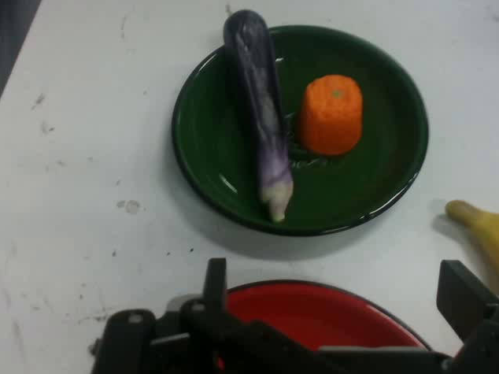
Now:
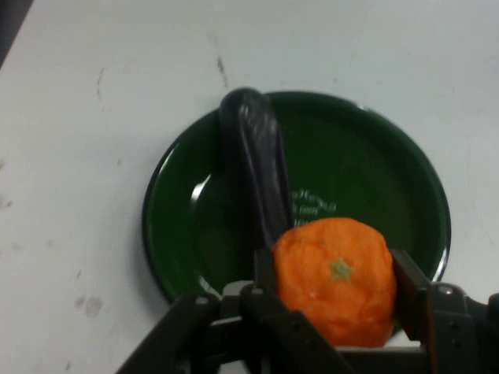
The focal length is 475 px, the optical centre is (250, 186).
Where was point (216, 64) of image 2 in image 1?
[225, 9]
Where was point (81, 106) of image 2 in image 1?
[107, 48]
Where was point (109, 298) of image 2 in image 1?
[146, 200]
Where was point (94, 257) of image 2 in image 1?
[129, 169]
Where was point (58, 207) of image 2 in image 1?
[95, 130]
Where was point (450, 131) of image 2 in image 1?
[431, 59]
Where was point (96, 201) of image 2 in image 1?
[127, 124]
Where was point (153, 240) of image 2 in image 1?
[183, 147]
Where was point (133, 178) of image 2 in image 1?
[158, 105]
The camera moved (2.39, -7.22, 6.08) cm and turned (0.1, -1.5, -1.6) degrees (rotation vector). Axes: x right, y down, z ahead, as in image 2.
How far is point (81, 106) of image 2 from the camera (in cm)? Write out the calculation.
Same point in image 1: (107, 48)
Lens distortion: small
Corrected for the turn = (107, 48) rotated by (-0.1, 1.5, 1.6) degrees = (124, 46)
Disparity in y = 46 - 106 = -60 px
Pixels from centre = 46 - 186 = -140 px
Depth = (focal length * move down - pixels from centre * move ahead) / disparity = (475 * (-7.22) - (-140) * 6.08) / (-60) = (-3429.5 - (-851.2)) / (-60) = -2578.3 / (-60) = 43.0 cm
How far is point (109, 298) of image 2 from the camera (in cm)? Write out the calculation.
Same point in image 1: (146, 200)
Lens distortion: small
Corrected for the turn = (146, 200) rotated by (-0.1, 1.5, 1.6) degrees = (159, 198)
Disparity in y = 198 - 298 = -100 px
Pixels from centre = 198 - 186 = 12 px
Depth = (focal length * move down - pixels from centre * move ahead) / disparity = (475 * (-7.22) - 12 * 6.08) / (-100) = (-3429.5 - 72.96) / (-100) = -3502.46 / (-100) = 35.0 cm
